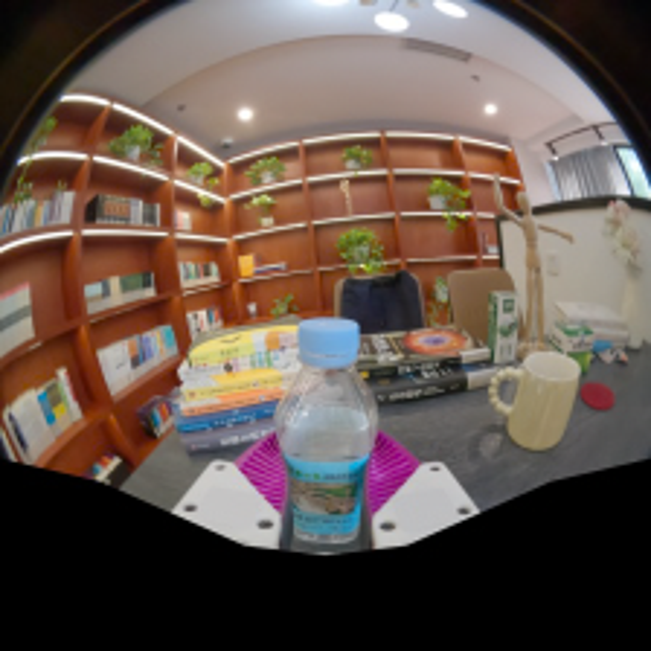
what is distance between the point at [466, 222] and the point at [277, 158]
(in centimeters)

200

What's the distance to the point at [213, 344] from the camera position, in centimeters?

36

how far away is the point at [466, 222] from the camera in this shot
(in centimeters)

210

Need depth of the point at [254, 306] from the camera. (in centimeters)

258

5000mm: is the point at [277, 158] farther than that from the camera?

no

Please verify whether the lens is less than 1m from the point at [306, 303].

no

